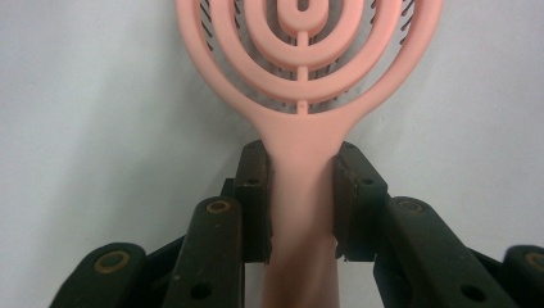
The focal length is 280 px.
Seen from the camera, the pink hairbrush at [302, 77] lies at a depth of 2.8 inches.
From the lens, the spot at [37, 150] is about 4.5 inches away.
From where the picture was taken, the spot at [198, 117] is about 4.4 inches away.
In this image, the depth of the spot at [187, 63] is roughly 4.4 inches.
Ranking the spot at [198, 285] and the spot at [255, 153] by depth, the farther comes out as the spot at [255, 153].
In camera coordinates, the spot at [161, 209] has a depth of 4.4 inches.
